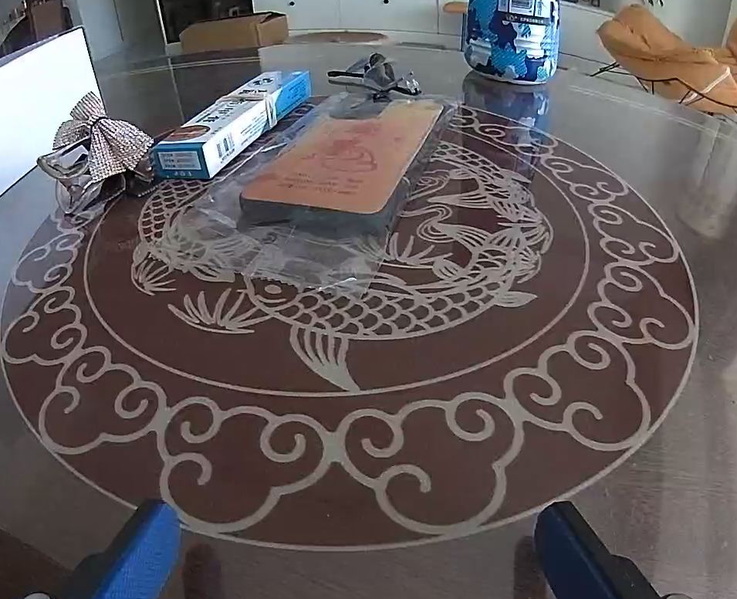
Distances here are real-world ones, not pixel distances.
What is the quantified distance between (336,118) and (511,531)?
0.255 meters

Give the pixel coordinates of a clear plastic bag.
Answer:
(339, 169)

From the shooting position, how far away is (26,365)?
0.161 meters

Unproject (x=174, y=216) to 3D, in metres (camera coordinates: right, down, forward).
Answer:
(-0.101, -0.046, 0.233)

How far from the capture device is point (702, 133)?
34.9 cm

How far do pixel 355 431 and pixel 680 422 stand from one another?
0.112m

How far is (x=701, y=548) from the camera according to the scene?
100 millimetres

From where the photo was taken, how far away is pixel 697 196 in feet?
0.823

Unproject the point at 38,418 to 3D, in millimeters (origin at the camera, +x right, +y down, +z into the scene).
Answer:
(-123, 40, 141)

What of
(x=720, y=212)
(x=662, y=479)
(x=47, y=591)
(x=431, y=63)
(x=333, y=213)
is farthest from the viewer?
(x=431, y=63)

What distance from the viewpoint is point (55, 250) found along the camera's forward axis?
0.222 metres

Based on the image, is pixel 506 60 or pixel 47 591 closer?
pixel 47 591

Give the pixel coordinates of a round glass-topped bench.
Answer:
[694, 385]

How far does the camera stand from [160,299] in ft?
0.604

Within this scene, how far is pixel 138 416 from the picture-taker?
142 millimetres

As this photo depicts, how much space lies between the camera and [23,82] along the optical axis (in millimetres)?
288

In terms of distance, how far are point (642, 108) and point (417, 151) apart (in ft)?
0.950

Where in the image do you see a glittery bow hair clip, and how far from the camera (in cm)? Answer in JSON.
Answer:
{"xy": [99, 150], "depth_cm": 22.7}

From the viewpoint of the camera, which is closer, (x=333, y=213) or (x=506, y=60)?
(x=333, y=213)

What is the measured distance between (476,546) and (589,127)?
320mm
